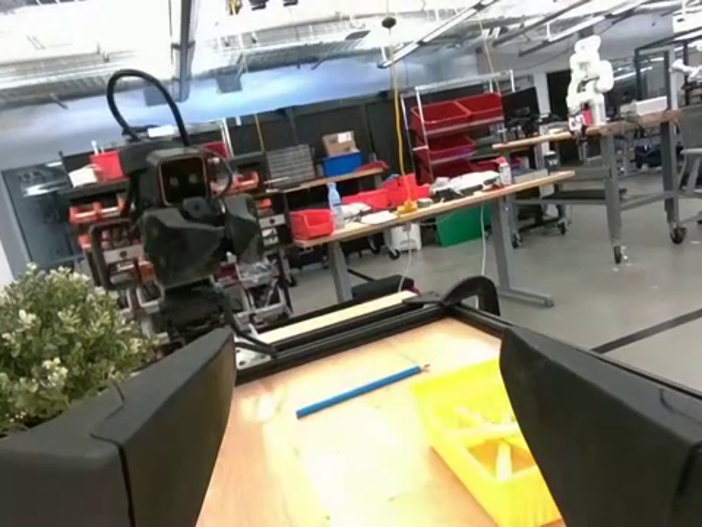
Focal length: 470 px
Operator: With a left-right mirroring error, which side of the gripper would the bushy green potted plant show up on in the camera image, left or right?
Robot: right
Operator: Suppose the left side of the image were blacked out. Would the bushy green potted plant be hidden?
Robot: yes
